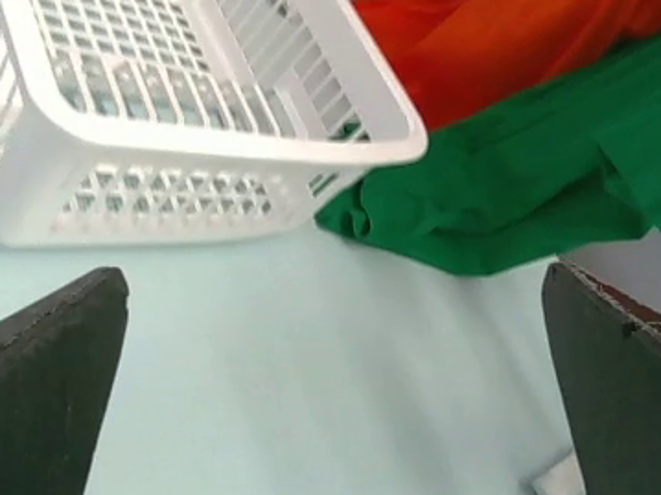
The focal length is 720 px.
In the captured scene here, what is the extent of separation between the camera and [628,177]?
22.77 inches

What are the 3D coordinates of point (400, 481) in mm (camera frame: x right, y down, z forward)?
(51, 169, 534)

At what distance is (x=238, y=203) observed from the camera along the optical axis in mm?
485

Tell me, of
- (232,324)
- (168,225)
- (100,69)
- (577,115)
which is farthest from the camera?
(577,115)

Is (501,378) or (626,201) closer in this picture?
(626,201)

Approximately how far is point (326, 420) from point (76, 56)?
1.110 feet

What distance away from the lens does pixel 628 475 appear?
0.11 meters

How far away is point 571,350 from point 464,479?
0.48 m

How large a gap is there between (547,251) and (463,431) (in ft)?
0.66

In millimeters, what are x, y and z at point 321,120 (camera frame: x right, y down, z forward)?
(-8, -109, 608)

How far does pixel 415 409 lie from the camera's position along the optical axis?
587 mm

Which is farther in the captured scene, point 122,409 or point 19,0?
point 122,409

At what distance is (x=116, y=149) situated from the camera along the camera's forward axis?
34.6cm

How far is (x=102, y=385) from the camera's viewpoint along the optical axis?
0.451 feet

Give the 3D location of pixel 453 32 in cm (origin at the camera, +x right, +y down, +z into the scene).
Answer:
(14.0, -24.4, 79.7)

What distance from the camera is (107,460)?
16.04 inches

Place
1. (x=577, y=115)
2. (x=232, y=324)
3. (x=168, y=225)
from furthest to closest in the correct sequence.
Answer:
(x=577, y=115) → (x=232, y=324) → (x=168, y=225)

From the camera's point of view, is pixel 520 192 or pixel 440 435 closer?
pixel 440 435

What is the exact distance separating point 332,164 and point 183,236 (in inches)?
4.91

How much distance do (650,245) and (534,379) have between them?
0.945 feet

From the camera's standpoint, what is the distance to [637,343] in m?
0.10

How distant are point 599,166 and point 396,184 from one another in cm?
19.0

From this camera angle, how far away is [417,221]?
27.64 inches
